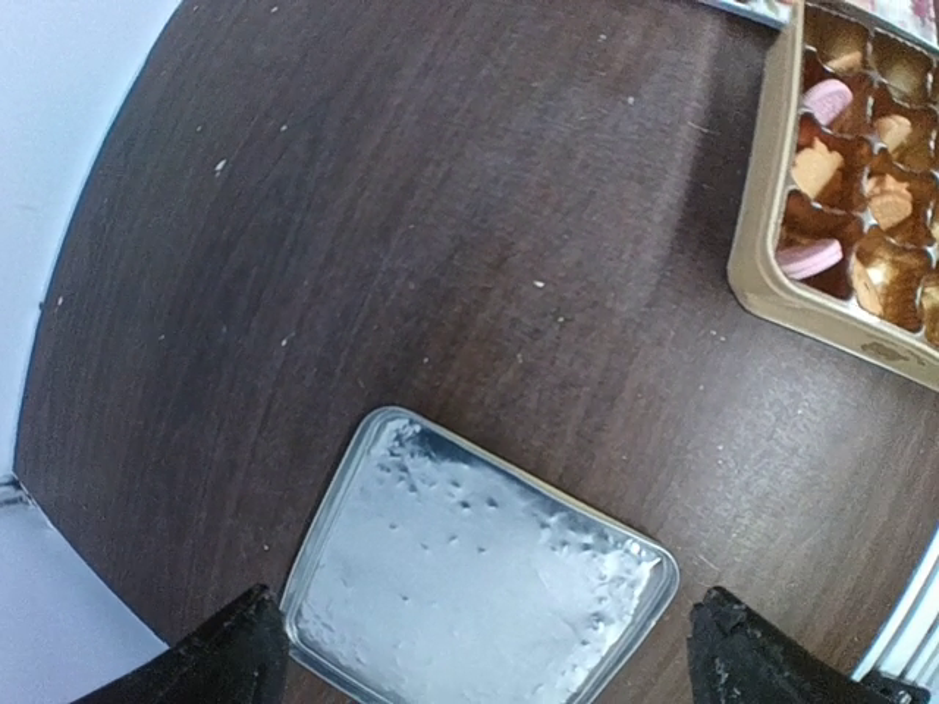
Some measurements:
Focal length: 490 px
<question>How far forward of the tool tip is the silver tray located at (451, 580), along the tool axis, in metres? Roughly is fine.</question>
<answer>0.12 m</answer>
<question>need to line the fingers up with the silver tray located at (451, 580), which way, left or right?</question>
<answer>left</answer>
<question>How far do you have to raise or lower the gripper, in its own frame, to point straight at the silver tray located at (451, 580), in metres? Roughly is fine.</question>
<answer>0.13 m down</answer>
